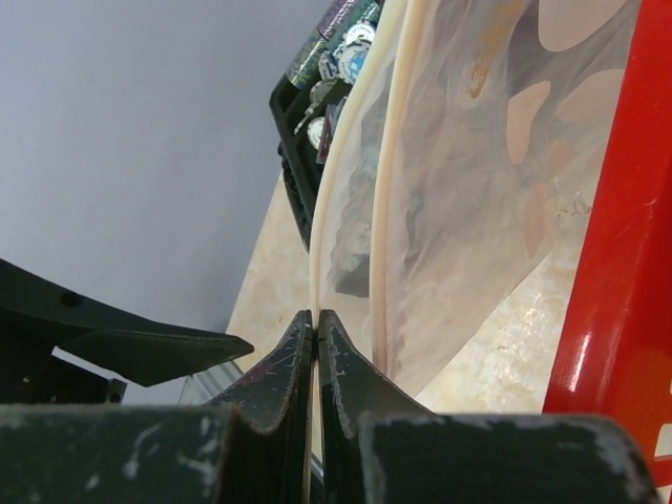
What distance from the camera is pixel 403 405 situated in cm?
7.7

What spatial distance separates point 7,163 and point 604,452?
0.638m

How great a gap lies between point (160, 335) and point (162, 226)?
0.490 metres

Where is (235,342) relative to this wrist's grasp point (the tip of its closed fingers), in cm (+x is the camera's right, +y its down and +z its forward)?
(-3.7, 1.7, 4.5)

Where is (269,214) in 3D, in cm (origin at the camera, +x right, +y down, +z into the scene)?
(-9.6, -5.3, 65.1)

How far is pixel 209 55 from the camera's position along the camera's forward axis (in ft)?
2.005

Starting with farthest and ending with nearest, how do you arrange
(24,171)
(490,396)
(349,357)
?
(24,171) > (490,396) > (349,357)

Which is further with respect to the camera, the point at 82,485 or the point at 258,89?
the point at 258,89

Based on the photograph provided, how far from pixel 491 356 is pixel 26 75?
1.864 feet

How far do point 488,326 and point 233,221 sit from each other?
0.453 meters

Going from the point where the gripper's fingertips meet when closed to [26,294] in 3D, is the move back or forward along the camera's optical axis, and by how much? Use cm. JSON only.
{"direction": "forward", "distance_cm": 3.8}

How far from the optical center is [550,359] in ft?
1.074

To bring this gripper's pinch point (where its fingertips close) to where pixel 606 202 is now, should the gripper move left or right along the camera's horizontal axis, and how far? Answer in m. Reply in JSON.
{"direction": "right", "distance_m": 0.068}

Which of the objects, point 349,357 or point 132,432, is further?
point 349,357

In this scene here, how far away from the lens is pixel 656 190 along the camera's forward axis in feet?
0.320

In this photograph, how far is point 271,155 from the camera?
709 mm

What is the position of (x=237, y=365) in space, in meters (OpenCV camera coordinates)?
(-0.138, 0.160, 0.636)

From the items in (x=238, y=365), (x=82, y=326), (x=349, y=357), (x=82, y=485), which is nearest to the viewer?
(x=82, y=485)

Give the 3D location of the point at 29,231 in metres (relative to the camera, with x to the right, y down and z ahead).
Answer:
(-0.377, -0.025, 0.549)

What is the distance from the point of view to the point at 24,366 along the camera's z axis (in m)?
0.192

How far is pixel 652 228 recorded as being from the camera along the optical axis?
9.7cm

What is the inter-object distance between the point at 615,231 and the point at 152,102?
603 mm

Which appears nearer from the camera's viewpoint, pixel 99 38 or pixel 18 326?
pixel 18 326

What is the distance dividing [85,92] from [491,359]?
0.539 meters

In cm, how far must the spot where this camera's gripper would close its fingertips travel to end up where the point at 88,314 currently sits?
10.9

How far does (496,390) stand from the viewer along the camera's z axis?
352mm

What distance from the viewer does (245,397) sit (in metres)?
0.078
